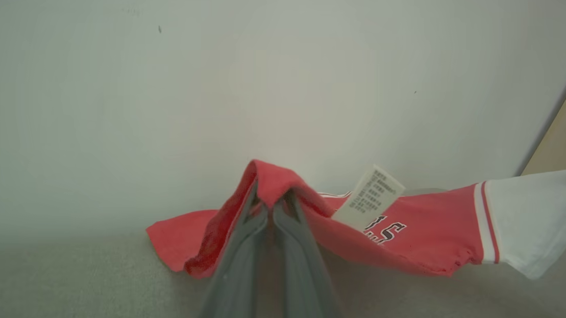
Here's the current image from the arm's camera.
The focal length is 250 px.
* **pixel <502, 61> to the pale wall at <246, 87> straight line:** 786 mm.
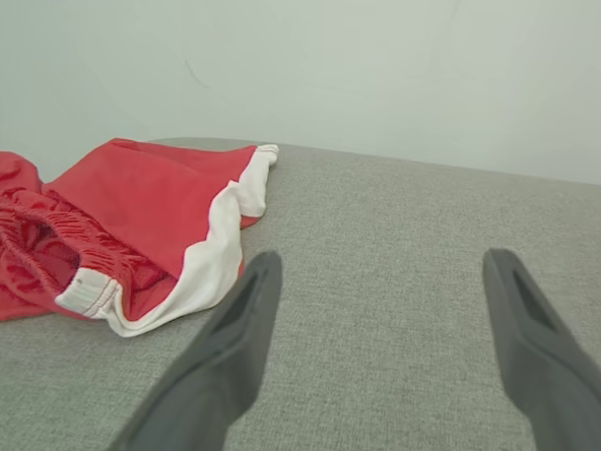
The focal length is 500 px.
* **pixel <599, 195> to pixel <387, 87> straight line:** 290 mm.
